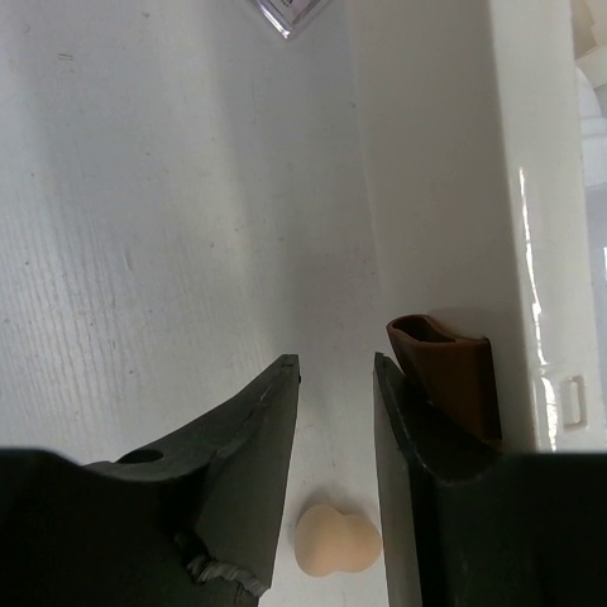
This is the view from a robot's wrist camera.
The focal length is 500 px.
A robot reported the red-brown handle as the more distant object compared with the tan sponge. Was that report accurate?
no
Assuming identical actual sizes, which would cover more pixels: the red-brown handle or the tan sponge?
the red-brown handle
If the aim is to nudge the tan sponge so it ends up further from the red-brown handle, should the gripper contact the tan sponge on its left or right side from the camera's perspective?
right
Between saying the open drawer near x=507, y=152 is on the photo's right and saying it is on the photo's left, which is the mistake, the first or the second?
the second
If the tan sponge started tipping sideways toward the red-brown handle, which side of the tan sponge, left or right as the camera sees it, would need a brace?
right
